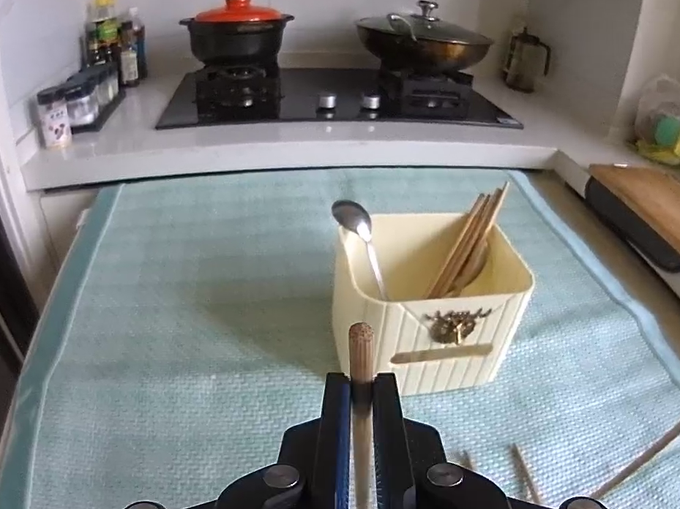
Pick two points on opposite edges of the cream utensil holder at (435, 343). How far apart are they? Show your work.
Actual size ≈ 17.8 cm
Edge pixels: (433, 214), (433, 391)
Apparent size = 391 - 214 = 177 px
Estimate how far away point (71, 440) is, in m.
0.34
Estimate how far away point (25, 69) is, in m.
0.61
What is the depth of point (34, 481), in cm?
29.9
